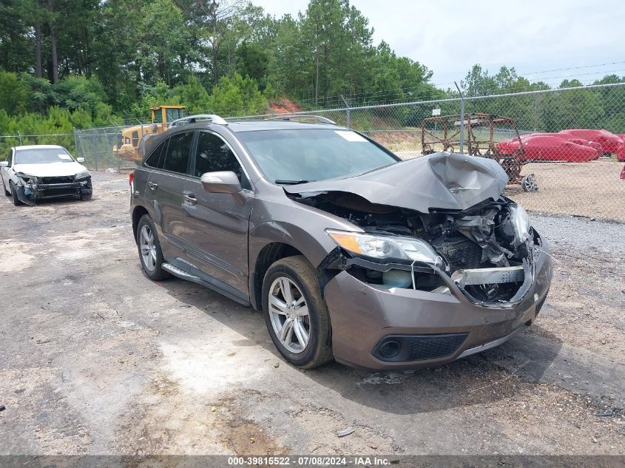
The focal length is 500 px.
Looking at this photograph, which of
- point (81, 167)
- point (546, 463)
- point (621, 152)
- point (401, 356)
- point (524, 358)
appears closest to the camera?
point (546, 463)

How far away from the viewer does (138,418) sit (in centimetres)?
296

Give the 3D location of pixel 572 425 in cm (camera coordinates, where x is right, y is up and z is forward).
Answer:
(143, -105, 276)

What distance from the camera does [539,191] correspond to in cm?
1312

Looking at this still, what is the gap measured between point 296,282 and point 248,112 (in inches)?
1292

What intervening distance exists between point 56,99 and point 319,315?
43.4m

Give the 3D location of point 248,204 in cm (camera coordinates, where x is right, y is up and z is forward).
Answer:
(-48, 23, 381)

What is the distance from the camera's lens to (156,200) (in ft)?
17.5

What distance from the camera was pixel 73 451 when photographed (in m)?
2.67

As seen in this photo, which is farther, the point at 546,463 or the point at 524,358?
the point at 524,358

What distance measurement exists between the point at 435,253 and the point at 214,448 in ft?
5.42

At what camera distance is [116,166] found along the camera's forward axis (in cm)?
2378

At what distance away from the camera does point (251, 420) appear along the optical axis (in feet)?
9.53

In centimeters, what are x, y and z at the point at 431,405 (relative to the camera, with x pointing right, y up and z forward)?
(71, -103, 299)

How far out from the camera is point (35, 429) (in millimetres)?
2896

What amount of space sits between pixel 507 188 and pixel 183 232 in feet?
36.3

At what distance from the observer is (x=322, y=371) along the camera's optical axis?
11.3ft

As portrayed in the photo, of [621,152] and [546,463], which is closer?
[546,463]

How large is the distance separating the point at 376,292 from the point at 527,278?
109 centimetres

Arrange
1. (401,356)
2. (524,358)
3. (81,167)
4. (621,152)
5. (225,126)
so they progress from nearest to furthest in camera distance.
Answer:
(401,356), (524,358), (225,126), (81,167), (621,152)

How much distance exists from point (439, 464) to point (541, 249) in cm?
190

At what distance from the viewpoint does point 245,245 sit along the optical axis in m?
3.84
